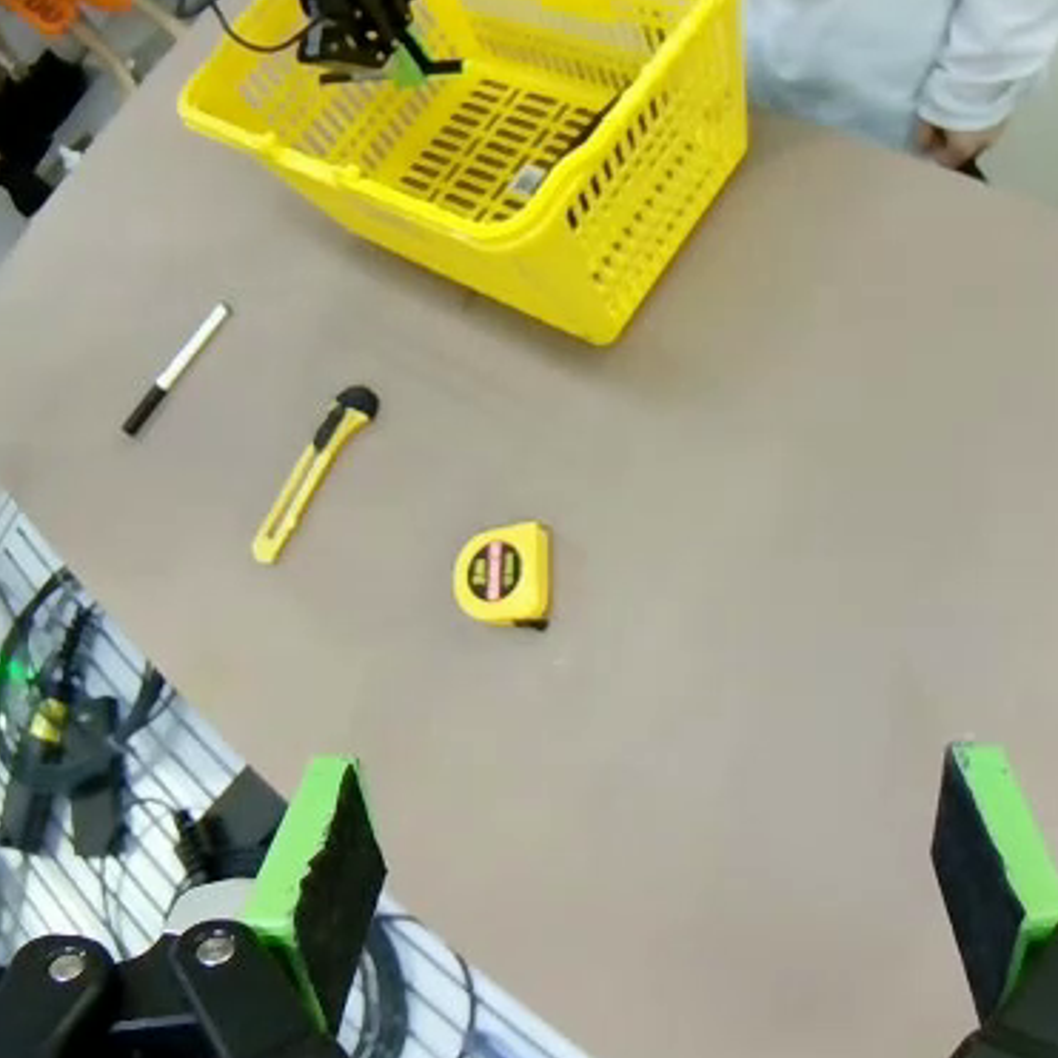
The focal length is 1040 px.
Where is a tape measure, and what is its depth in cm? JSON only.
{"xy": [503, 566], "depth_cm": 62.6}
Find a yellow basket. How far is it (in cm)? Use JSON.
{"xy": [497, 149], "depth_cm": 79.3}
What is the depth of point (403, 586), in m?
0.662
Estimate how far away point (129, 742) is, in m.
0.834
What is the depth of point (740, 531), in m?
0.619
